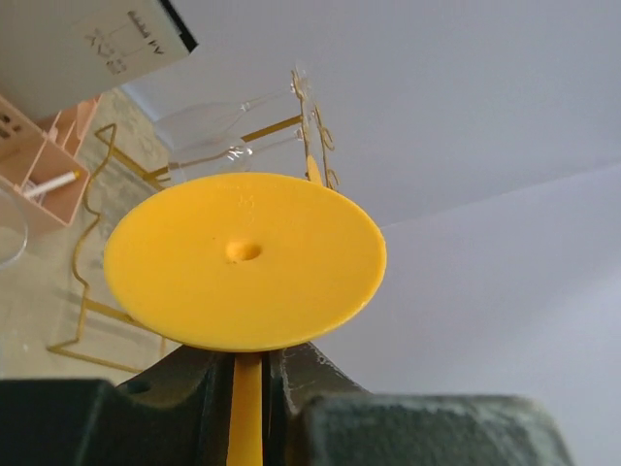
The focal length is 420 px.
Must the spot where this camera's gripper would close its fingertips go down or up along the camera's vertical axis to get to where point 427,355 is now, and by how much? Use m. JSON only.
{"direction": "down", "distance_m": 0.245}

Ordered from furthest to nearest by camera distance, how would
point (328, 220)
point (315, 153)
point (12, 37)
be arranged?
point (315, 153)
point (12, 37)
point (328, 220)

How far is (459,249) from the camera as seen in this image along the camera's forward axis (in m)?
1.041

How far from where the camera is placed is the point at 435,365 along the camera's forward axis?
921 millimetres

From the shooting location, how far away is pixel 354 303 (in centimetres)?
9.5

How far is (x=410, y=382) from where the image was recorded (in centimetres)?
92.2

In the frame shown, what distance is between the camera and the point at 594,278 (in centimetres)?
89.1

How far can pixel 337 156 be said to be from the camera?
0.919 metres

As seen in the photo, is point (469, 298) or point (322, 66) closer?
point (322, 66)

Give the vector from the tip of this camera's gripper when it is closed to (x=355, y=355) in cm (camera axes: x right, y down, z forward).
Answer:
(12.5, 26.7, 85.7)

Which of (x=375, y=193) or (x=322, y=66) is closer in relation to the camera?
(x=322, y=66)

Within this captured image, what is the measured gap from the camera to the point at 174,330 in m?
0.087

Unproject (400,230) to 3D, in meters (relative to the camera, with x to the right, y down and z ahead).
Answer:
(0.238, -0.006, 1.140)

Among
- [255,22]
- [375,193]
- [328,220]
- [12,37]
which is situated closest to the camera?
[328,220]

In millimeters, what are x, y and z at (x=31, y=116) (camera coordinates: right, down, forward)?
(-302, -126, 428)

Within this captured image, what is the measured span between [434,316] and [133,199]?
27.53 inches

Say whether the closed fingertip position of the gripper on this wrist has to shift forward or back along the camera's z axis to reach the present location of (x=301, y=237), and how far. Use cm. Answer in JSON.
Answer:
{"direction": "back", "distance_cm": 3.3}

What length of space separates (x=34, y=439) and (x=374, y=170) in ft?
3.153

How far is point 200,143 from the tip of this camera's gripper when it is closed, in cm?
39.7

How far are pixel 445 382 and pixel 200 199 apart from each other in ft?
2.938

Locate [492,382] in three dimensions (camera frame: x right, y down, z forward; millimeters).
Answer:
(366, 301, 862)

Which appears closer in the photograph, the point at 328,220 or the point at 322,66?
the point at 328,220

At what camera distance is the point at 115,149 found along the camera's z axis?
65.7cm

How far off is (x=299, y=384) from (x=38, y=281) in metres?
0.515

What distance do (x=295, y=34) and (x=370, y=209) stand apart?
51.5cm

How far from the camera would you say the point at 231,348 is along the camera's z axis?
8.6 centimetres

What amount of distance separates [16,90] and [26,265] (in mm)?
198
